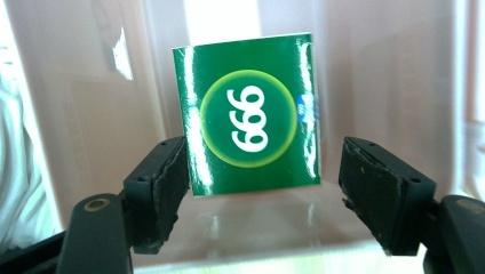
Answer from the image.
<question>What's the minimum gripper opening that fits around the green packet?</question>
<answer>around 7.4 cm</answer>
